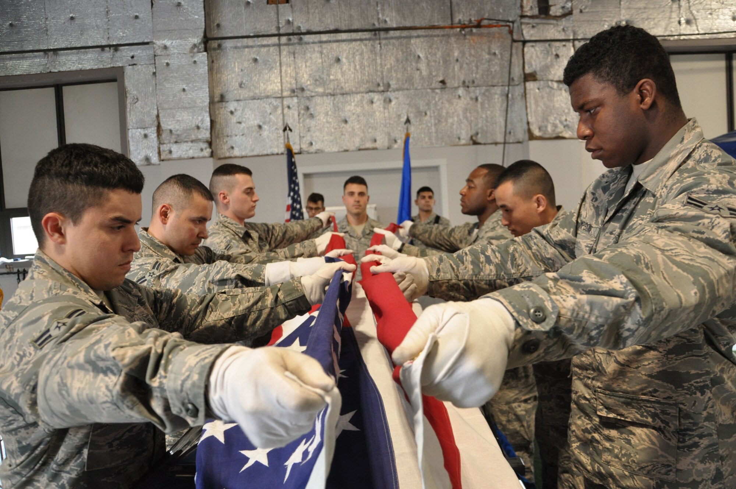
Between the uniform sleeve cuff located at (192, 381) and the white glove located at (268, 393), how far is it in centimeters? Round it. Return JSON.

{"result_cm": 11}

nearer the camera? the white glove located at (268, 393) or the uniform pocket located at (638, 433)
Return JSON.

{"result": "white glove"}

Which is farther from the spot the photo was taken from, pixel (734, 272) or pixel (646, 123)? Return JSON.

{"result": "pixel (646, 123)"}

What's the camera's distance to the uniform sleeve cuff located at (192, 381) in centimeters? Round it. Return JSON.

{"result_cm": 74}

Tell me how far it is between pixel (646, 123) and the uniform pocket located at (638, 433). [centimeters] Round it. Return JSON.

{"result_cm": 52}

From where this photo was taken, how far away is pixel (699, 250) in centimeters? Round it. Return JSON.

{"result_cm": 86}

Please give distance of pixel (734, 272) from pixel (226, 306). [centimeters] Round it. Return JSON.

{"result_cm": 89}

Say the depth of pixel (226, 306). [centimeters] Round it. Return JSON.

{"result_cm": 131}

